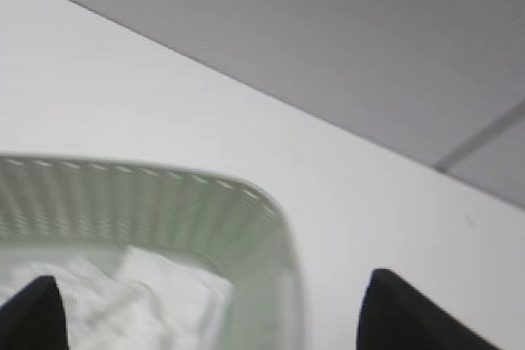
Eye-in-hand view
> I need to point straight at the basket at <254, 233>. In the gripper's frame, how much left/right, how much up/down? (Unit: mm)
Shift 18 millimeters right and 34 millimeters down.
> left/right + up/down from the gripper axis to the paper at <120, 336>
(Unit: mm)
Move the gripper 46 millimeters left and 97 millimeters down.
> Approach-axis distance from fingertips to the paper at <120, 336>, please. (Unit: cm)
The paper at <120, 336>: 11.9 centimeters.
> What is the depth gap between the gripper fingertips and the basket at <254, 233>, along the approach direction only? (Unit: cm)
Roughly 10.7 centimeters ahead of the tips.
